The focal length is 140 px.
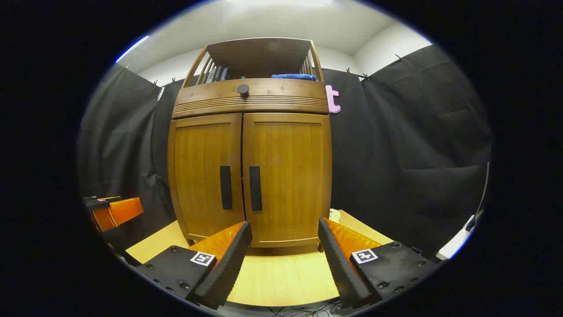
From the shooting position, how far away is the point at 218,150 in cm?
41.3

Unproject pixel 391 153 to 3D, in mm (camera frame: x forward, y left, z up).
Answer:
(869, -876, 79)

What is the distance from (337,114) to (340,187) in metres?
0.699

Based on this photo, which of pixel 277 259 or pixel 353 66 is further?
pixel 353 66

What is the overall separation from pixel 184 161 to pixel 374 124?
138.3cm

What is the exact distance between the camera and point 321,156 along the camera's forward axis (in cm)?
44.4

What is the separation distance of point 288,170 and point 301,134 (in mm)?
133

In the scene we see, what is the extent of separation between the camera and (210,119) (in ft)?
1.327

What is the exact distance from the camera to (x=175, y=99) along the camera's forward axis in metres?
0.918

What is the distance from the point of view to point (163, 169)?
3.099ft

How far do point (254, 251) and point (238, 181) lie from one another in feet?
1.350

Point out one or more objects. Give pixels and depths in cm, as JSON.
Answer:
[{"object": "folded blue cloth", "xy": [294, 76], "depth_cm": 47.5}, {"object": "dark round knob", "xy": [243, 89], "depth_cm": 38.0}, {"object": "shoe cabinet", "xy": [250, 175], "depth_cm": 39.5}]

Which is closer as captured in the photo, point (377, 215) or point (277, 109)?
point (277, 109)

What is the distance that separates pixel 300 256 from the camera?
48.5 cm

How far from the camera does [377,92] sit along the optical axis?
37.05 inches

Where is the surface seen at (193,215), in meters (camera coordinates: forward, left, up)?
(0.408, 0.327, -0.225)

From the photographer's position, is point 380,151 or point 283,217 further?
point 380,151

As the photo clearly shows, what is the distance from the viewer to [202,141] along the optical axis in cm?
40.4
